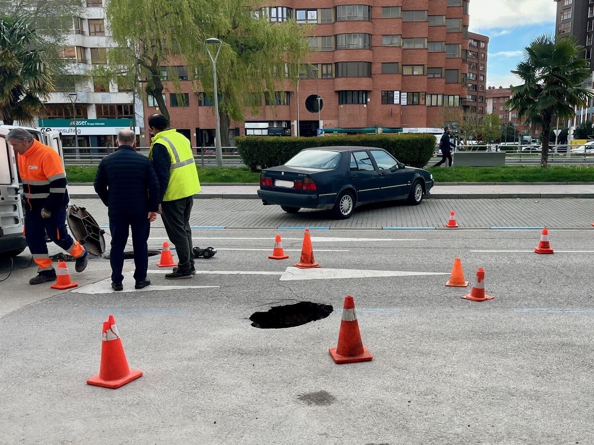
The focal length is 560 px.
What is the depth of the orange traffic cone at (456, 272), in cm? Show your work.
Opposite edges: (456, 257), (456, 286)
Physical size ≈ 36.0 cm
Apparent size = 286 - 257 = 29 px
Distance = focal length * physical size / apparent size = 560 * 36.0 / 29 = 695.2 cm
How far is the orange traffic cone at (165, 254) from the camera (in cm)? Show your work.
Opposite edges: (166, 241), (166, 267)
Physical size ≈ 38.0 cm
Apparent size = 267 - 241 = 26 px
Distance = focal length * physical size / apparent size = 560 * 38.0 / 26 = 818.5 cm
